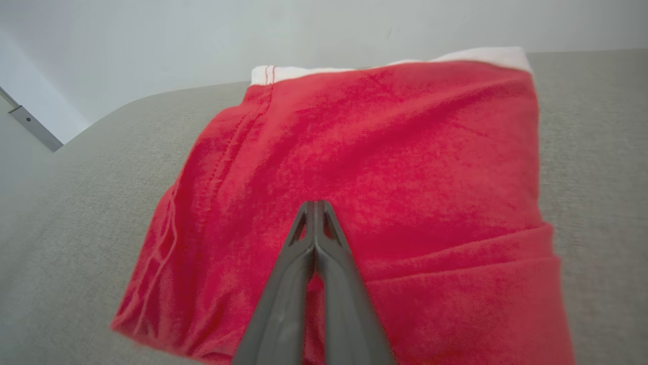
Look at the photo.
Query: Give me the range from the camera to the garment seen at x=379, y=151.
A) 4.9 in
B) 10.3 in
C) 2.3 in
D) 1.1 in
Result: A
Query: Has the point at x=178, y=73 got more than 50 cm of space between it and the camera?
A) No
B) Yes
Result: B
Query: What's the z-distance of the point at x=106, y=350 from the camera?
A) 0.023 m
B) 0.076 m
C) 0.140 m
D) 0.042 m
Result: C
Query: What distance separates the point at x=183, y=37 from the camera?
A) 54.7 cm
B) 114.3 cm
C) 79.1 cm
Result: A
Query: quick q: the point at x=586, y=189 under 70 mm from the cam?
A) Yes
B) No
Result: B
